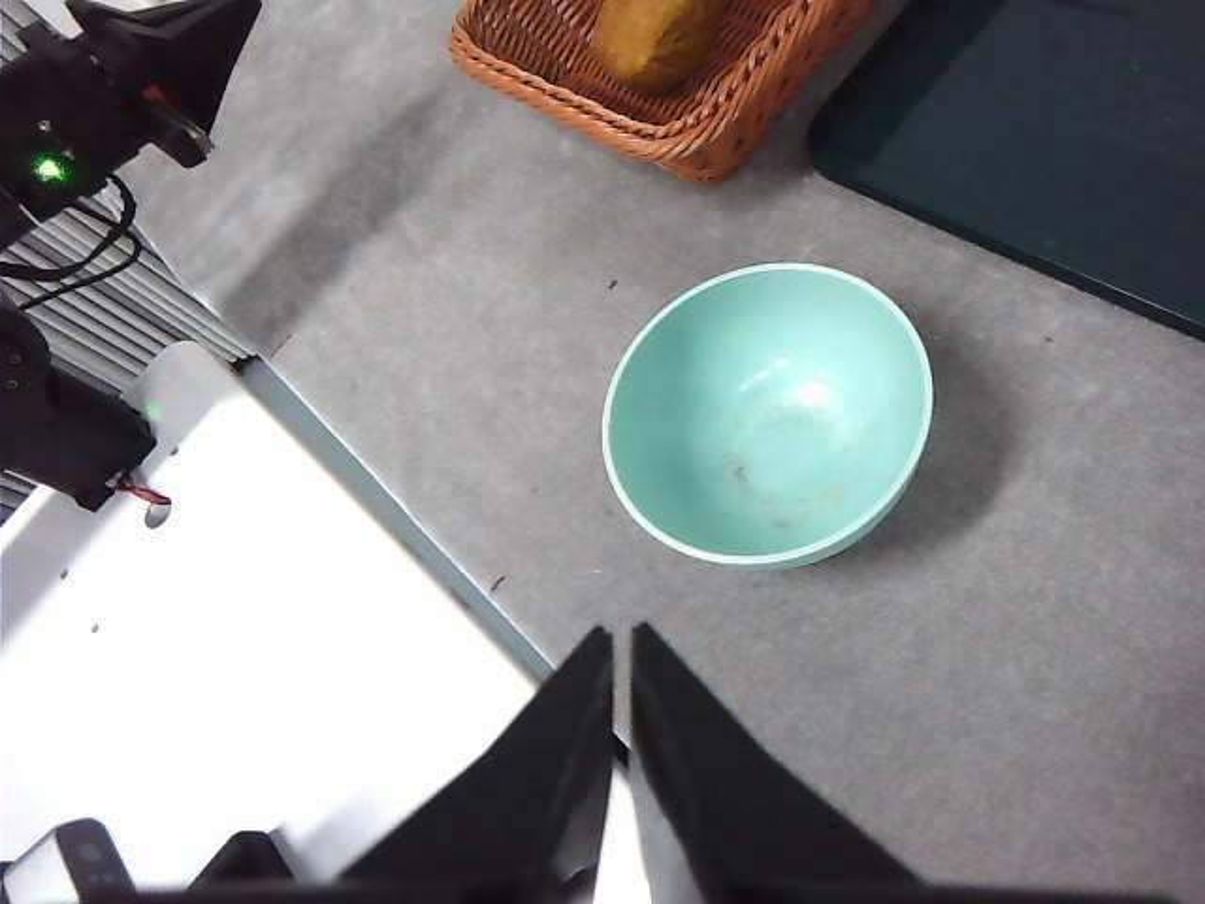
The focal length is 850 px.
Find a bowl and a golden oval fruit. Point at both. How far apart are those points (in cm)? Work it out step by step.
Bowl: pixel (771, 417), depth ≈ 36.4 cm
Golden oval fruit: pixel (659, 38), depth ≈ 41.1 cm
Gap across the image ≈ 19.0 cm
Depth gap = 41.1 − 36.4 = 4.7 cm
Total distance = √(gap across the image² + depth gap²) = √(19.0² + 4.7²) = 19.6 cm
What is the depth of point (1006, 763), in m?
0.282
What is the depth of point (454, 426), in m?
0.428
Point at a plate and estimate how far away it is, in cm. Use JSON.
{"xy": [1055, 132], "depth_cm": 36.0}
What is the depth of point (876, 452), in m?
0.336
